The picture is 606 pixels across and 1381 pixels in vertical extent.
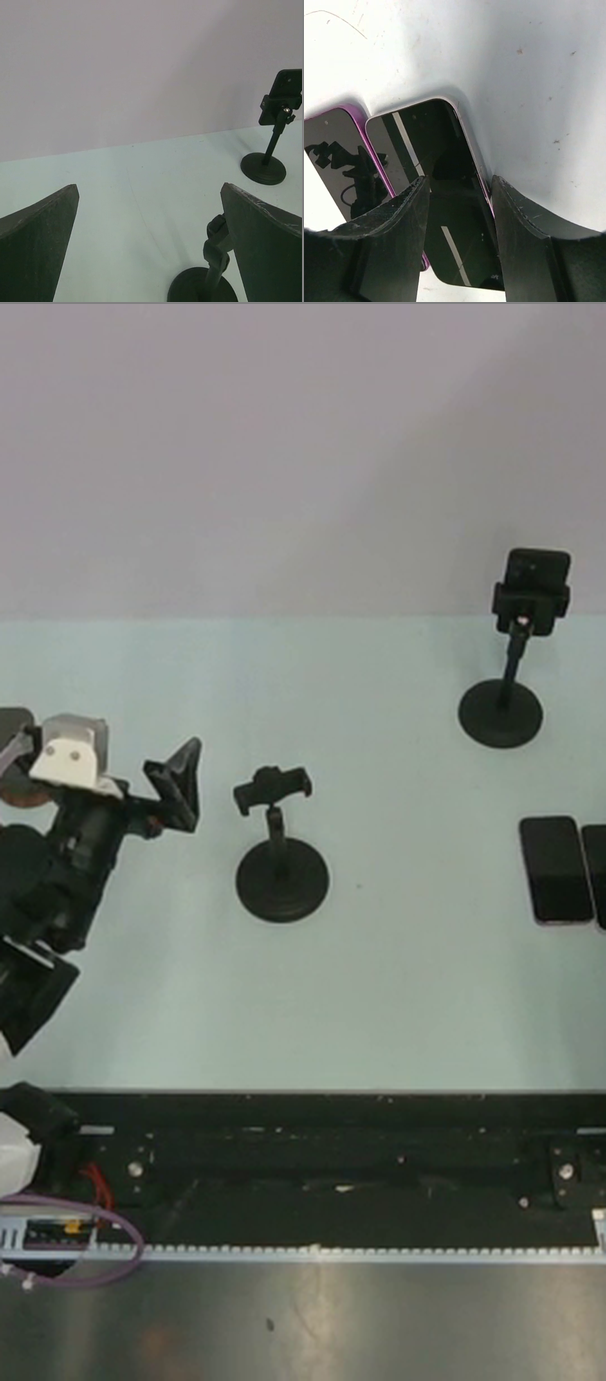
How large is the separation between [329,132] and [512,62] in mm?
134

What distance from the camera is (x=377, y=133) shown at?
0.160m

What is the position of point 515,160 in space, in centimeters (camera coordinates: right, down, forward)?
(3.5, 0.5, 13.9)

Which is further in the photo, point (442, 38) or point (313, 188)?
point (313, 188)

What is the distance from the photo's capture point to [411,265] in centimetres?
10.1

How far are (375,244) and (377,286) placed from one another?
16 millimetres

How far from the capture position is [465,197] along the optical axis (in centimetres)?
15.3

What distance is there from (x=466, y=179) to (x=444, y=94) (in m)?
0.052

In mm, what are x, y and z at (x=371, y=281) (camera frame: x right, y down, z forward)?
(-21, 34, 63)

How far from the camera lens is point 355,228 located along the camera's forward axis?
0.238 ft

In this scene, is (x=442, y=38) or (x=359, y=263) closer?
(x=359, y=263)

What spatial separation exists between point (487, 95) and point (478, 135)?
0.023 meters

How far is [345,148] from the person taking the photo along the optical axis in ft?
0.586

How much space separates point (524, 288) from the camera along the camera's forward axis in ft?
0.250

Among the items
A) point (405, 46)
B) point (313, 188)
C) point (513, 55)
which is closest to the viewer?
point (513, 55)

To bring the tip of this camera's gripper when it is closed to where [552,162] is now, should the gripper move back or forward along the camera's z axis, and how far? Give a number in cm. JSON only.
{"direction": "back", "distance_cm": 1.8}

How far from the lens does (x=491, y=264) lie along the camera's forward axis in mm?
169

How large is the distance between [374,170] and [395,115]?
0.160 feet

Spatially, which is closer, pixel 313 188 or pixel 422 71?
pixel 422 71

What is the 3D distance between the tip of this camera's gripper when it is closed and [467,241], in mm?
48

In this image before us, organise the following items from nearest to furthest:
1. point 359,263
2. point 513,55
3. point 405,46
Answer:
point 359,263
point 513,55
point 405,46

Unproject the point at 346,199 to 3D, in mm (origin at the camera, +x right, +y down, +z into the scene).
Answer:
(-90, 40, 204)

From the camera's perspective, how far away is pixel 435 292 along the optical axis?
222 mm

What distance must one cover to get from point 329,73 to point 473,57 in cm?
10.4

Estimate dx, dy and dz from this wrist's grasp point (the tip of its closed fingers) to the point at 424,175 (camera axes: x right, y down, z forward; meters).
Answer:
(-0.022, -0.002, 0.010)

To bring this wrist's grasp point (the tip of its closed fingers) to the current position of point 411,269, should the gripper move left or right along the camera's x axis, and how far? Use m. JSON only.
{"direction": "left", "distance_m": 0.021}

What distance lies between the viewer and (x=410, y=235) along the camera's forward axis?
0.097m
